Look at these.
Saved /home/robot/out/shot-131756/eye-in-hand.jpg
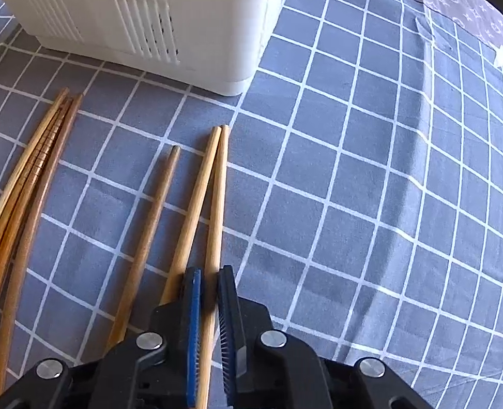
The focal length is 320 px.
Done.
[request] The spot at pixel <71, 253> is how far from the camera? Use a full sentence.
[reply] Measured from the camera, the spot at pixel <71, 253> is 124 mm away.
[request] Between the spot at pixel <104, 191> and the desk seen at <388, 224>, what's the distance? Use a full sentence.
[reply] The segment joining the spot at pixel <104, 191> and the desk seen at <388, 224> has a length of 132 mm.
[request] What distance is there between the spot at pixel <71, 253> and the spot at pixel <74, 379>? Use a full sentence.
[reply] The segment joining the spot at pixel <71, 253> and the spot at pixel <74, 379> has a length of 75 mm.
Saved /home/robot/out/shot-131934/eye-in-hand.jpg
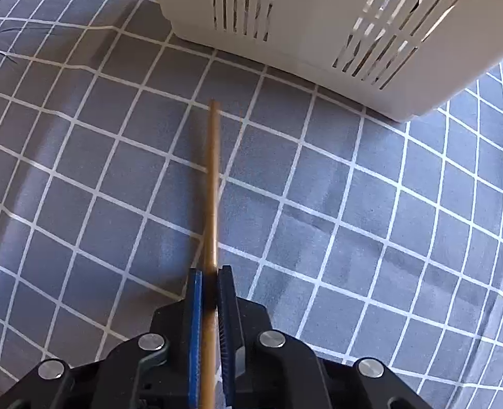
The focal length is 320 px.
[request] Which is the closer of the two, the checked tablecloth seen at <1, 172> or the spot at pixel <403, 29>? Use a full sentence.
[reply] In this photo, of the checked tablecloth seen at <1, 172> and the spot at pixel <403, 29>, the one closer to the camera is the spot at pixel <403, 29>.
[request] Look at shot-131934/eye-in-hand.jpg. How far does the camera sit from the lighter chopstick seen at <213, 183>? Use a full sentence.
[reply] The lighter chopstick seen at <213, 183> has a depth from the camera of 133 mm.
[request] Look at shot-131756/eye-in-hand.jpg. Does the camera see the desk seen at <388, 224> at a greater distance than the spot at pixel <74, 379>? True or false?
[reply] true
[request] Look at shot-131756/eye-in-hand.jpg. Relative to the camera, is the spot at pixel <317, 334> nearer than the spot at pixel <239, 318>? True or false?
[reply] false
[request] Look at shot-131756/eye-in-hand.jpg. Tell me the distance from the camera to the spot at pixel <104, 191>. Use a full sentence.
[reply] Seen from the camera, the spot at pixel <104, 191> lies at a depth of 132 mm.
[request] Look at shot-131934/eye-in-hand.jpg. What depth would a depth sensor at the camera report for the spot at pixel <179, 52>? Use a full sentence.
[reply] In camera coordinates, the spot at pixel <179, 52> has a depth of 144 mm.
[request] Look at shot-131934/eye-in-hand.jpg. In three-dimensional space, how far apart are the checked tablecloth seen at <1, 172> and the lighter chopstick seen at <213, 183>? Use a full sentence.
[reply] The segment joining the checked tablecloth seen at <1, 172> and the lighter chopstick seen at <213, 183> has a length of 113 mm.
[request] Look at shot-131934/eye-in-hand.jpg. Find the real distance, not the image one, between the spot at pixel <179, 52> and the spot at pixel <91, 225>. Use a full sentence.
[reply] The vector from the spot at pixel <179, 52> to the spot at pixel <91, 225> has a length of 95 mm.
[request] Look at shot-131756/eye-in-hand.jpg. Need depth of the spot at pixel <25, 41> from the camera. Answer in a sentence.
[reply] The camera's distance to the spot at pixel <25, 41> comes out to 147 mm.
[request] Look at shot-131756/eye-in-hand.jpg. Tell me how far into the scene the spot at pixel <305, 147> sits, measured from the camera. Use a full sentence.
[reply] In camera coordinates, the spot at pixel <305, 147> has a depth of 146 mm.
